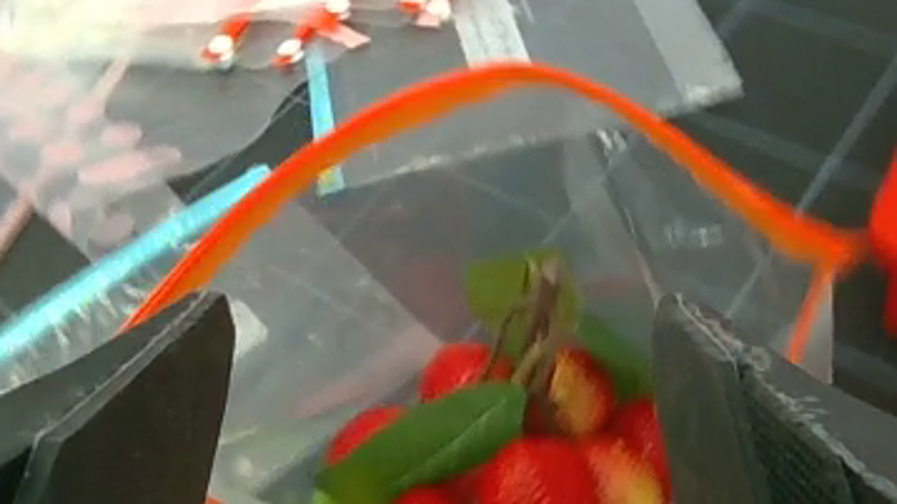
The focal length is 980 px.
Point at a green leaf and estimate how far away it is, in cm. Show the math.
Position in the image: (447, 435)
Edge pixels: (329, 498), (524, 395)
Span in the image = √((524 − 329)² + (498 − 395)²) = 221 px
Physical span ≈ 7.0 cm
Distance from the camera = focal length × physical span ÷ span in the image = 980 × 7.0 ÷ 221 = 31.0 cm
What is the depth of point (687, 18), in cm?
62.7
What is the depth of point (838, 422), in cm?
9.3
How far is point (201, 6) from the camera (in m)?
0.678
